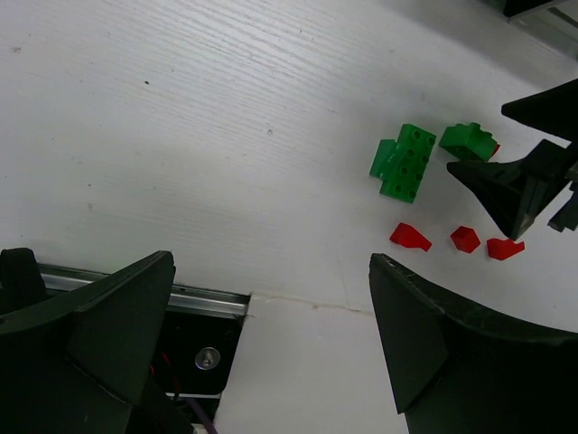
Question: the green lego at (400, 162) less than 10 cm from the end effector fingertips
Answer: no

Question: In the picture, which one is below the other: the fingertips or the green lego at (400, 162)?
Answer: the fingertips

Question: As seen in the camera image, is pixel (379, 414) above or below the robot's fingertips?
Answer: below

